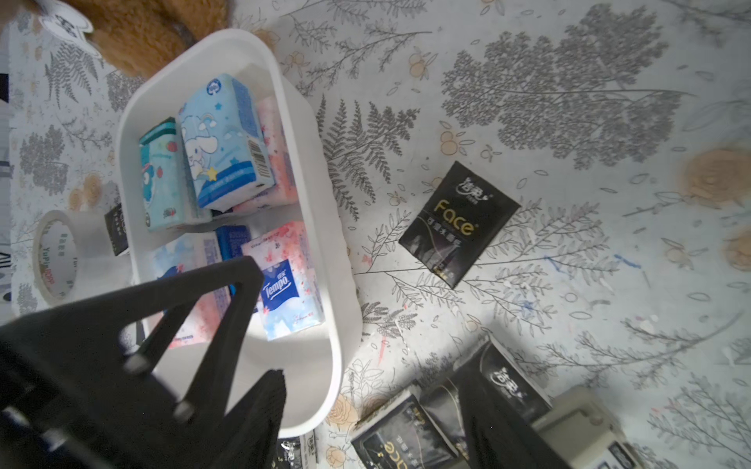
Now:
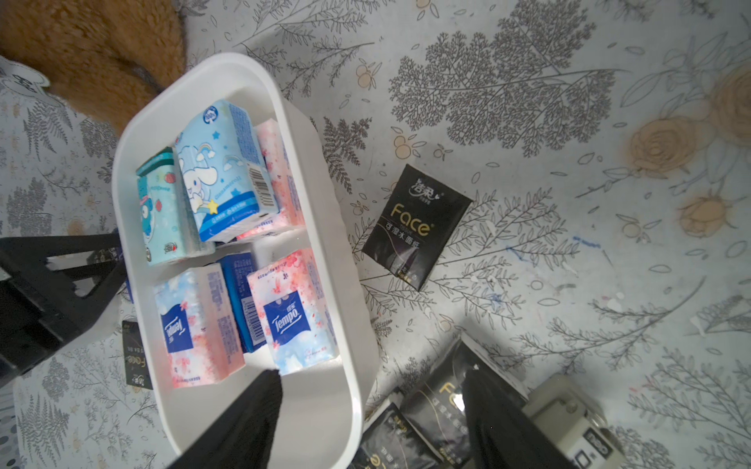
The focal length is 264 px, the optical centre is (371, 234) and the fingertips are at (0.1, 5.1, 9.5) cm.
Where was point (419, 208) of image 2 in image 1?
[465, 206]
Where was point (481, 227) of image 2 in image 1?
[521, 233]
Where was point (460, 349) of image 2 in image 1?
[489, 351]
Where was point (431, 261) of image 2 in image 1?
[470, 261]
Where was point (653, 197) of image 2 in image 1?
[702, 226]
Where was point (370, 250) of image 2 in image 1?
[407, 242]
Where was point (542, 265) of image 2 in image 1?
[579, 279]
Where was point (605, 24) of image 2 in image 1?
[678, 45]
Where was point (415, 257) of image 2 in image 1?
[454, 255]
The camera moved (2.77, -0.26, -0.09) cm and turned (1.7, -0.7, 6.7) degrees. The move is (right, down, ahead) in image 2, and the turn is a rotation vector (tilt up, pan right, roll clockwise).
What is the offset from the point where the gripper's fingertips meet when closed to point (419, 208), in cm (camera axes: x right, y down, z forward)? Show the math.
Same point in image 1: (465, 206)
Lens distortion: small
Without the rotation = (465, 206) rotated by (-1.7, 0.7, -6.7) degrees = (465, 203)
Parallax in x = 465 - 419 = 46 px
Pixels from centre = 465 - 371 = 94 px
Depth = (focal length · move right - pixels from centre · move ahead) / parallax = (264 · 2.77 - 94 · (-0.09)) / 46 = (731.28 - (-8.46)) / 46 = 739.74 / 46 = 16.1 cm
Right of the camera = (x - centre x) · depth / focal length = (419 - 371) · 16.1 / 264 = 2.9 cm
Down from the camera = (y - centre y) · depth / focal length = (208 - 234) · 16.1 / 264 = -1.6 cm
From the fingertips = (right, down, depth) - fingertips = (2.9, -1.6, 16.1) - (0.1, 5.1, 9.5) = (2.8, -6.7, 6.6) cm
Would closing now pinch that exact spot? no
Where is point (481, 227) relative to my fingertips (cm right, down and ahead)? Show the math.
Same point in image 1: (521, 233)
Lens distortion: small
Without the rotation = (521, 233) rotated by (-1.7, 0.7, -6.7) degrees = (524, 223)
Parallax in x = 524 - 481 = 43 px
Pixels from centre = 524 - 371 = 153 px
Depth = (focal length · move right - pixels from centre · move ahead) / parallax = (264 · 2.77 - 153 · (-0.09)) / 43 = (731.28 - (-13.77)) / 43 = 745.05 / 43 = 17.3 cm
Right of the camera = (x - centre x) · depth / focal length = (481 - 371) · 17.3 / 264 = 7.2 cm
Down from the camera = (y - centre y) · depth / focal length = (227 - 234) · 17.3 / 264 = -0.5 cm
From the fingertips = (right, down, depth) - fingertips = (7.2, -0.5, 17.3) - (0.1, 5.1, 9.5) = (7.1, -5.6, 7.8) cm
Would closing now pinch that exact spot? no
